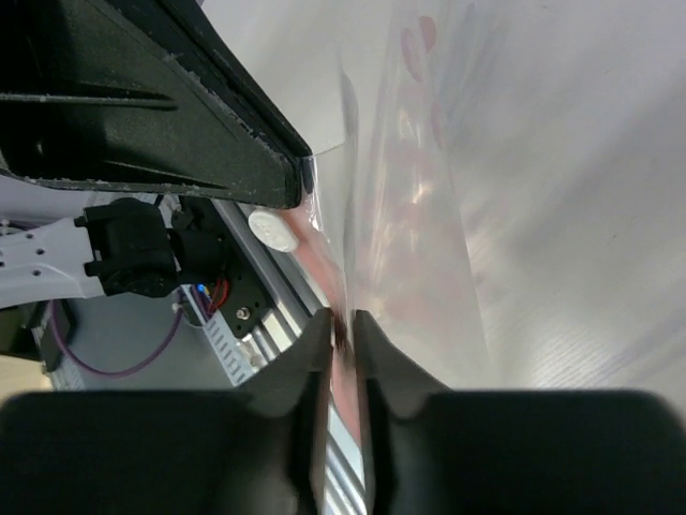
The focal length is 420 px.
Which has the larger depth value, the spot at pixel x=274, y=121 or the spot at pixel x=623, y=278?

The spot at pixel x=623, y=278

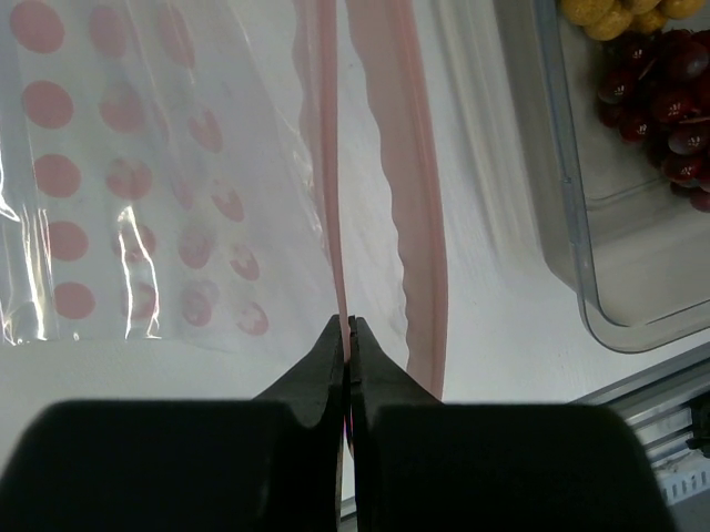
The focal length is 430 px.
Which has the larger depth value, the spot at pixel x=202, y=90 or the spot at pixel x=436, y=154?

The spot at pixel x=436, y=154

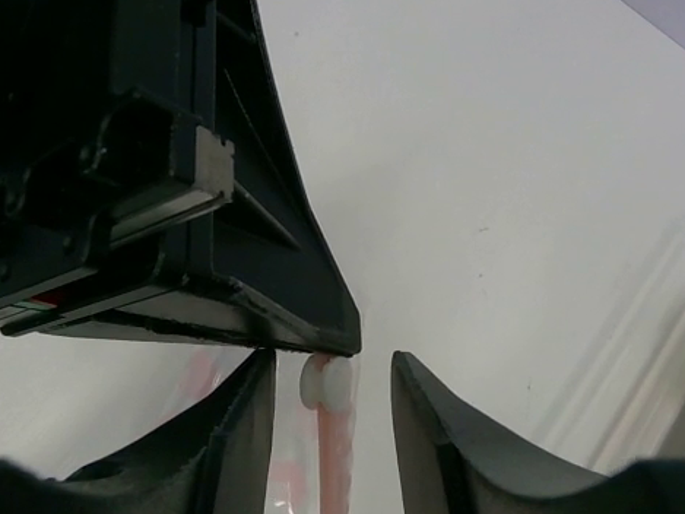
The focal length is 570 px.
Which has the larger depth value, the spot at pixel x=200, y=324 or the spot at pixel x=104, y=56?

The spot at pixel x=200, y=324

